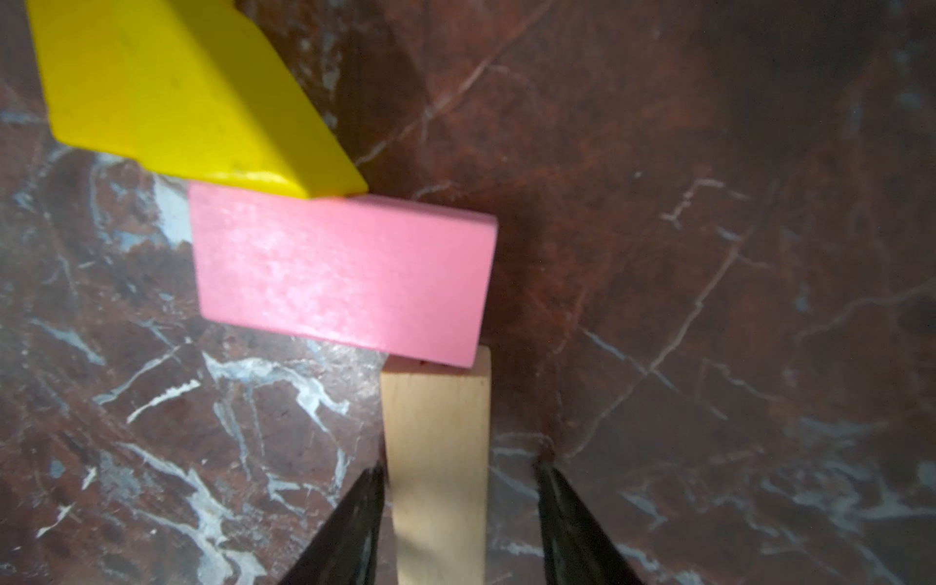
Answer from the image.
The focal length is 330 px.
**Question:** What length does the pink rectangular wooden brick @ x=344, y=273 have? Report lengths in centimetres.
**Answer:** roughly 6.1 cm

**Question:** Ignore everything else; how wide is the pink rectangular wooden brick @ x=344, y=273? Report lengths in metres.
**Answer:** roughly 0.029 m

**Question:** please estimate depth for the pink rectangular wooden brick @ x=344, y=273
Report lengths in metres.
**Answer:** roughly 0.066 m

